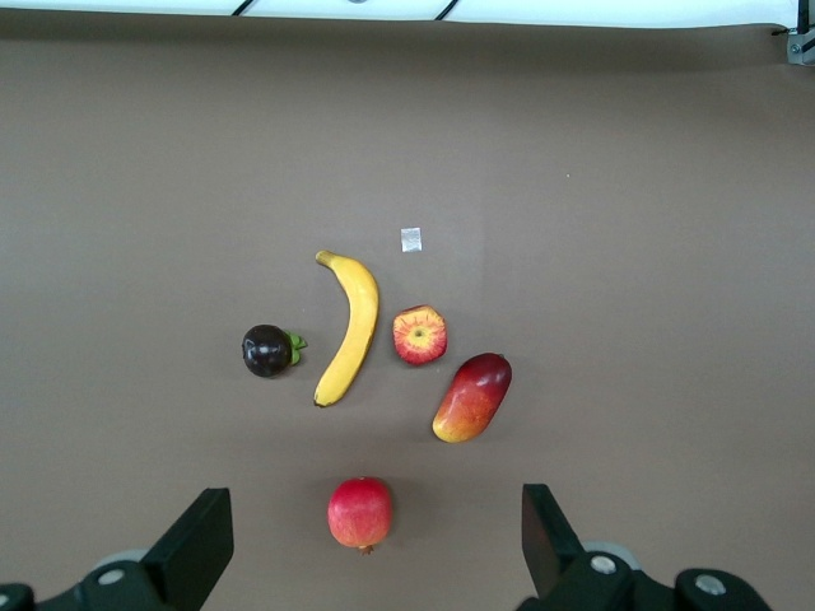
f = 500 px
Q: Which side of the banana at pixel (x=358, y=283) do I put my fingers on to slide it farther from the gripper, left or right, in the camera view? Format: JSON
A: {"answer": "right"}
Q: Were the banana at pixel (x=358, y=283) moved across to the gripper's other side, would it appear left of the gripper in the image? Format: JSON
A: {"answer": "no"}
